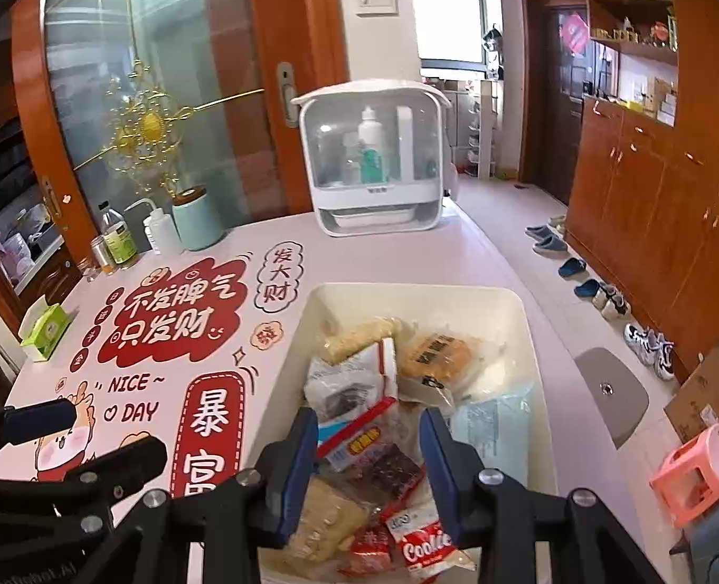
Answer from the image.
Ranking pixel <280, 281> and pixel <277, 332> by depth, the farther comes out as pixel <280, 281>.
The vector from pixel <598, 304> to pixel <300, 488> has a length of 182.7 cm.
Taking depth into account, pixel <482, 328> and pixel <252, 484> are 33.5 cm apart.
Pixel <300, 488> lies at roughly 8.1 cm from the camera.
